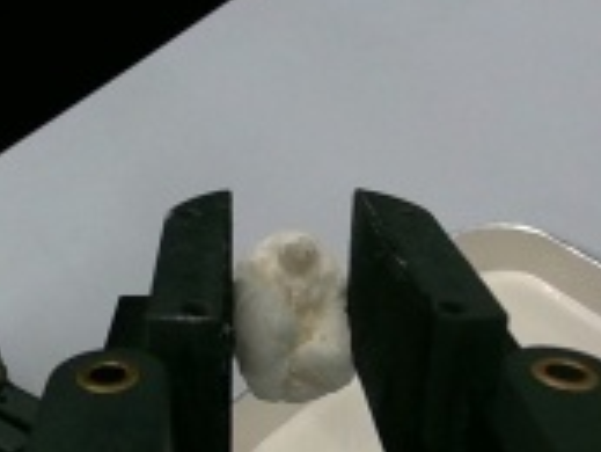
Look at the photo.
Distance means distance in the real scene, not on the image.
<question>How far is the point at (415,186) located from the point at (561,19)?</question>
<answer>0.128 m</answer>
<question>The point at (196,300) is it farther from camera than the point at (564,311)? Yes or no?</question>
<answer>no</answer>
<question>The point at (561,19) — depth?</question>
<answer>0.390 m</answer>
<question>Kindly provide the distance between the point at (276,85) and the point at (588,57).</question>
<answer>0.171 m</answer>
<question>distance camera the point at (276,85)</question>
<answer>0.447 m</answer>
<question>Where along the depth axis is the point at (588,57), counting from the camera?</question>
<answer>0.360 m</answer>
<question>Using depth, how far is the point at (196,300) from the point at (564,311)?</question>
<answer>0.214 m</answer>
